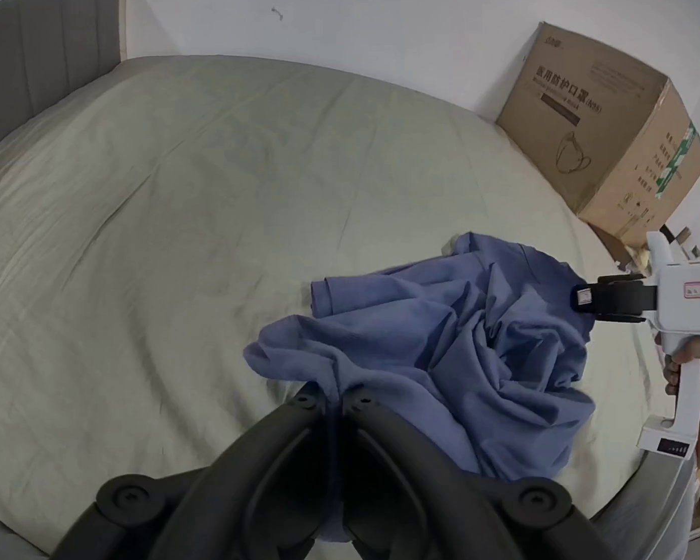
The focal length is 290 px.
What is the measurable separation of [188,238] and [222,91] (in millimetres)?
454

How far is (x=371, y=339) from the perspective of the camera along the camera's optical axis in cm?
21.0

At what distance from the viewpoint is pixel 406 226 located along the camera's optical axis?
14.02 inches

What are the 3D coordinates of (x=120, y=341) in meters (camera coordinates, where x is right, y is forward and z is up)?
(-0.183, 0.179, -0.054)

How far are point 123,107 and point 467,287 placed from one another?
676mm

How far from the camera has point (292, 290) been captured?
258mm

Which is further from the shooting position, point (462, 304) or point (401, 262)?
point (401, 262)

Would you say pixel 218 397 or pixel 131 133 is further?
pixel 131 133

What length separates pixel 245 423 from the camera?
0.181m

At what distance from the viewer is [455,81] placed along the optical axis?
863 millimetres

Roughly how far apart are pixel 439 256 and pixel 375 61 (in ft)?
2.854

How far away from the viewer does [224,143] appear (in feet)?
1.202

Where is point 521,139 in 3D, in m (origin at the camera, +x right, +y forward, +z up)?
(0.639, 0.847, 0.504)

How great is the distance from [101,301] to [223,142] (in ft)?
0.954

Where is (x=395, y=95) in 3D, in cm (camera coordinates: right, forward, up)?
(14.4, 74.6, 55.9)

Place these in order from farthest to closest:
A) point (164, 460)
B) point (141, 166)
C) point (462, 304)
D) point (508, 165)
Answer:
point (508, 165)
point (141, 166)
point (462, 304)
point (164, 460)

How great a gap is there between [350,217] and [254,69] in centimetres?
66.1

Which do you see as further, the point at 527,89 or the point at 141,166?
the point at 527,89

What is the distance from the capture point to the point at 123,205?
0.830 ft

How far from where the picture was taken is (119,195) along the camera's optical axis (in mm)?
259

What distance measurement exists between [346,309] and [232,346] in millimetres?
98

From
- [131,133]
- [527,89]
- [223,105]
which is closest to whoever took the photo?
[131,133]

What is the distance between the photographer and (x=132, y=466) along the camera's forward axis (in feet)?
0.436
